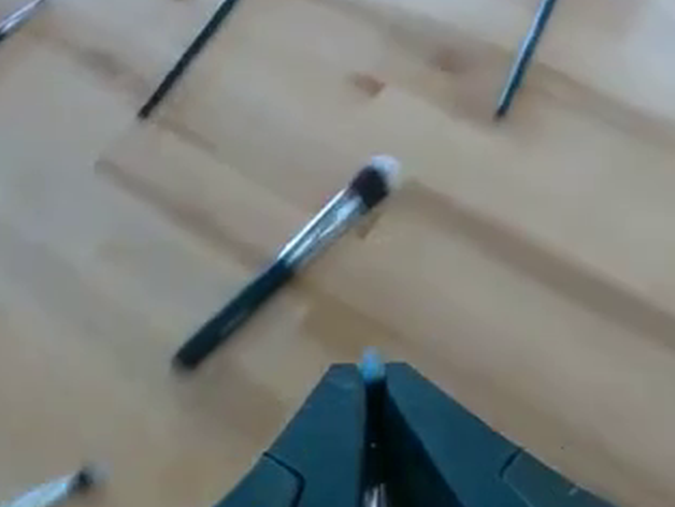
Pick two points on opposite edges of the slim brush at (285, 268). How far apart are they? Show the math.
Actual size ~ 15.2 cm
Opposite edges: (185, 368), (396, 160)
Apparent size = sqrt((396 - 185)**2 + (368 - 160)**2) = 296 px
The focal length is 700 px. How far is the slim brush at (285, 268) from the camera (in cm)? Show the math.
Depth = focal length * actual size / apparent size = 700 * 15.2 / 296 = 35.9 cm
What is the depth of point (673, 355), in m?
0.309
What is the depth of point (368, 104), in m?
0.389
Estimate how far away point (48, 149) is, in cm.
40.0
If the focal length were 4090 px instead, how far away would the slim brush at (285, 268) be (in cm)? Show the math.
Depth = focal length * actual size / apparent size = 4090 * 15.2 / 296 = 210.0 cm
